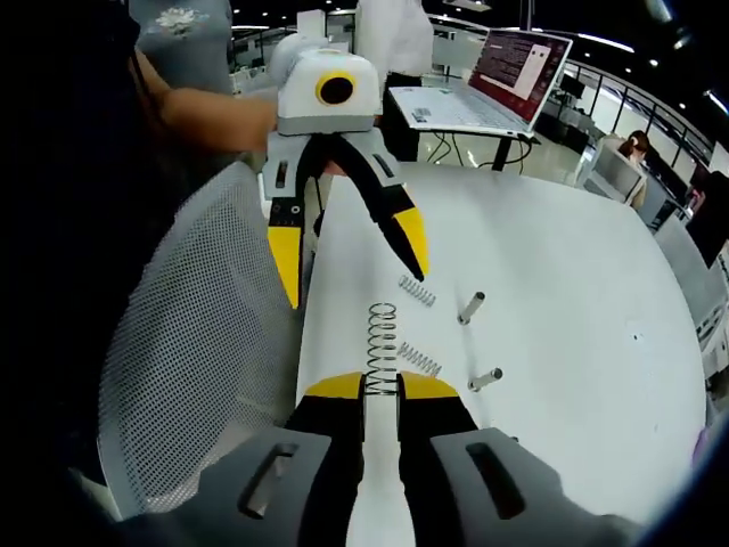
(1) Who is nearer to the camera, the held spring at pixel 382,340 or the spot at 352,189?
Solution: the held spring at pixel 382,340
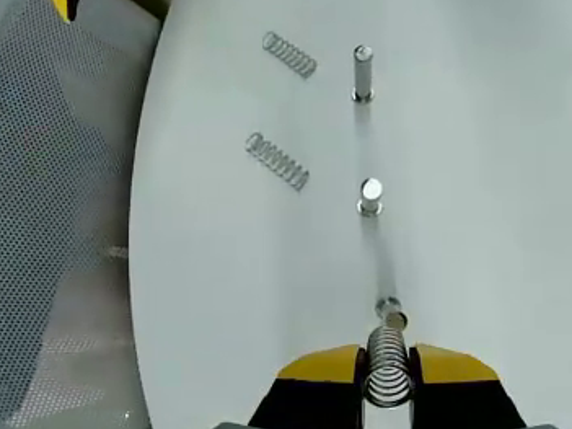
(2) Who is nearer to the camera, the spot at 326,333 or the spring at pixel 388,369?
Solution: the spring at pixel 388,369
